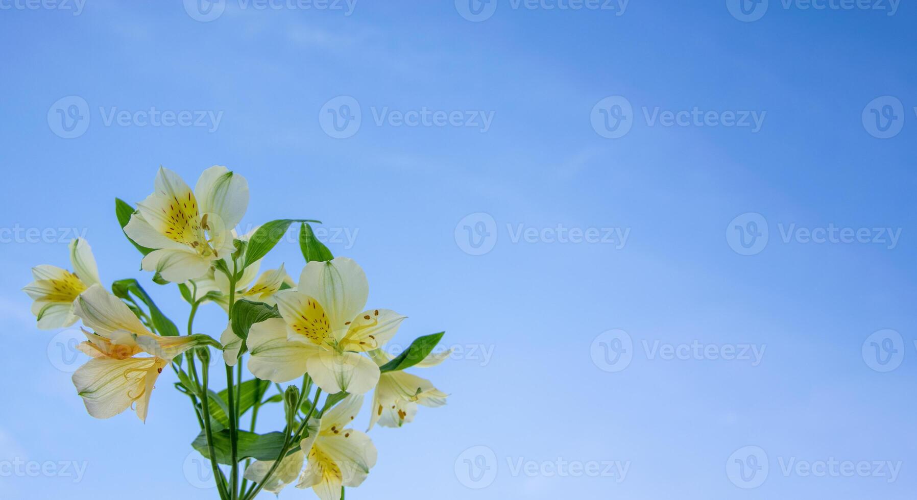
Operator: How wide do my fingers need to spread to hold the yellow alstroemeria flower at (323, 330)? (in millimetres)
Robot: 70 millimetres.
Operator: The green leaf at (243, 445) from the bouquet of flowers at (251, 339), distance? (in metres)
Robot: 0.064 metres.
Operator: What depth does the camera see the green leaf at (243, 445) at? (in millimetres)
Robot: 490 millimetres.
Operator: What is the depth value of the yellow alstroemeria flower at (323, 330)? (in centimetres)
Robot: 47.0 centimetres.
